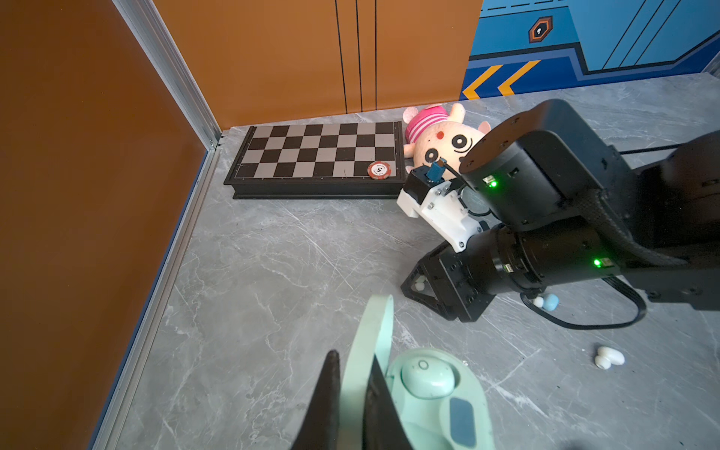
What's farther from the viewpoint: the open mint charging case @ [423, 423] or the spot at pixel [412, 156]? The spot at pixel [412, 156]
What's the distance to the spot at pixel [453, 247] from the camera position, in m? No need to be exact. 0.25 metres
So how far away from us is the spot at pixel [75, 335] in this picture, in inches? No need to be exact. 12 inches
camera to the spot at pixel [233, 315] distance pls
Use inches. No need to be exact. 14 inches
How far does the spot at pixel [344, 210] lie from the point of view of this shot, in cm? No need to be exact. 44 centimetres
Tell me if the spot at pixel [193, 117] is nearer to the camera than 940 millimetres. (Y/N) Y
